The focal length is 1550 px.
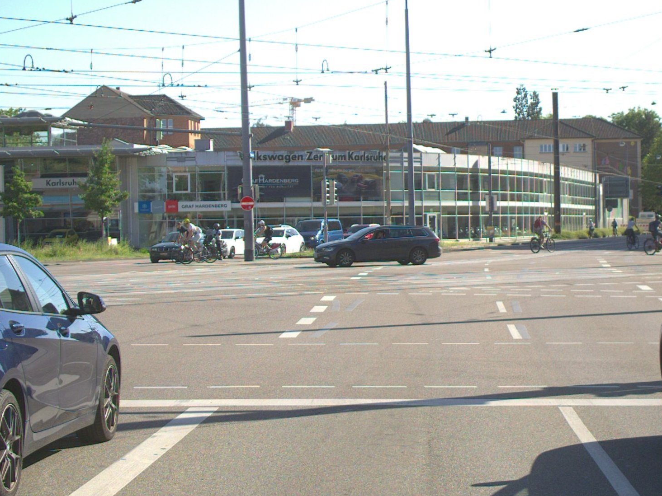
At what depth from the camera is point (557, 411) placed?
13297 millimetres

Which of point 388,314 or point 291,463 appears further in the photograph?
point 388,314

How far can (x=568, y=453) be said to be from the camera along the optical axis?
10766 mm

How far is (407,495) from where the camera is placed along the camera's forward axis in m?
9.01

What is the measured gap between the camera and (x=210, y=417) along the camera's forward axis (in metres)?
12.7

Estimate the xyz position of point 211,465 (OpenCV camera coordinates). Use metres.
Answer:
(-0.78, 1.42, 10.17)

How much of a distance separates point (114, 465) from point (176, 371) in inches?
266

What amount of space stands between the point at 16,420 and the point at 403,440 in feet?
12.3

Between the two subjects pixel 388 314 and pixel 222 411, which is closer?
pixel 222 411

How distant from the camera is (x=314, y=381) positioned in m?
15.6

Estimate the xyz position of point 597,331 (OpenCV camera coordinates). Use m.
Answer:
(4.05, 1.26, 23.56)

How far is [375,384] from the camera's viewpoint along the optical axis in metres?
15.4

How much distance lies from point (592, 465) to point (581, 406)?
11.2ft

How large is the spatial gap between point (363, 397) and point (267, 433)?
8.08ft

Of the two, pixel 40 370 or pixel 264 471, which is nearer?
pixel 40 370

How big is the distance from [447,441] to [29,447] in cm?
383

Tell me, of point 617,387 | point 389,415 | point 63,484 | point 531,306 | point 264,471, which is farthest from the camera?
point 531,306

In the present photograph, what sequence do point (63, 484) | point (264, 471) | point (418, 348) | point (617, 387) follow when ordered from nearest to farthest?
point (63, 484), point (264, 471), point (617, 387), point (418, 348)

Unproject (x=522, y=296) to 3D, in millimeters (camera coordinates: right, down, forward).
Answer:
(3962, 999, 32070)

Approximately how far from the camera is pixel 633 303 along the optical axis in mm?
30186

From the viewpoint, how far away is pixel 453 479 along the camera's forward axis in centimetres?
980

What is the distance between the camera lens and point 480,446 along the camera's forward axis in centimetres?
1114

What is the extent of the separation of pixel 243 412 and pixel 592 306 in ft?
55.3
